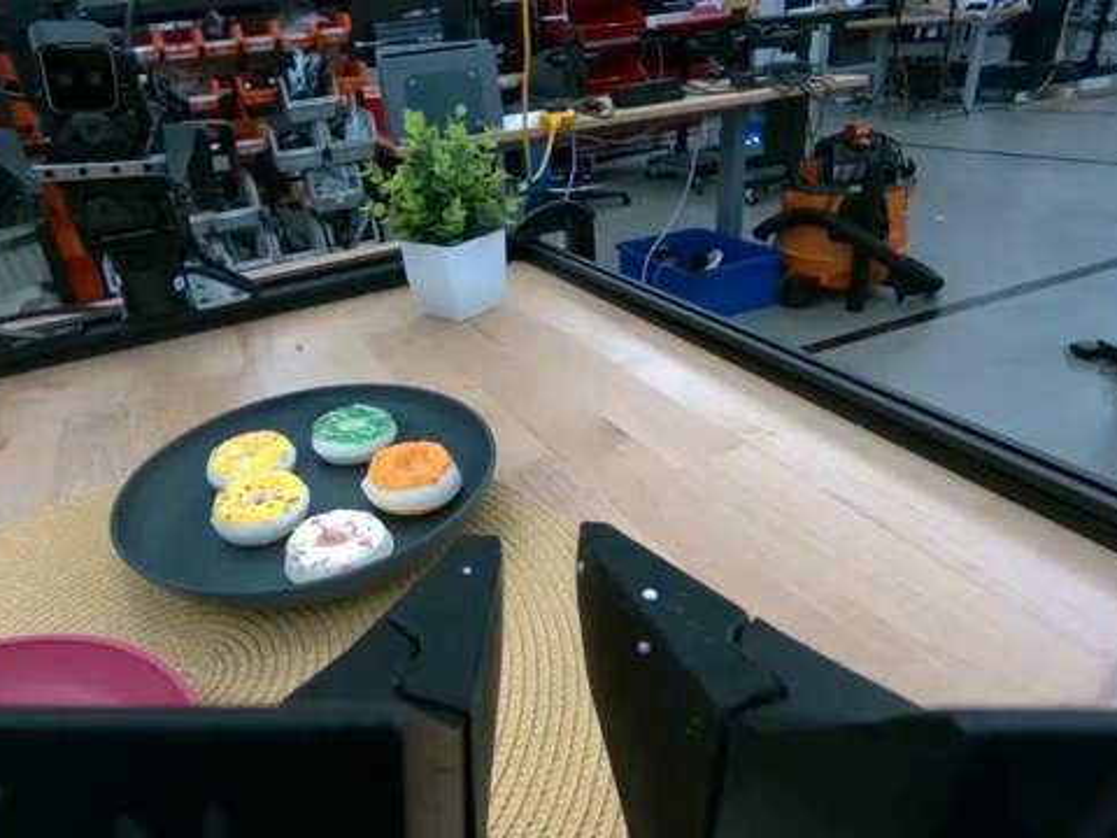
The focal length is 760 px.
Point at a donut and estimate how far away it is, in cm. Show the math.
Position in the image: (340, 538)
Edge pixels: (285, 559), (383, 526)
Apparent size = sqrt((383 - 285)^2 + (559 - 526)^2) = 103 px
Real size ≈ 4.5 cm
Distance from the camera = focal length * real size / apparent size = 760 * 4.5 / 103 = 33.2 cm
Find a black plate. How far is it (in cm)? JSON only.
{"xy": [166, 538], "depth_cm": 37.1}
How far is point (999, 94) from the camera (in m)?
5.33
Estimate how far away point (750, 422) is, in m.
0.44
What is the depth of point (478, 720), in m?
0.07
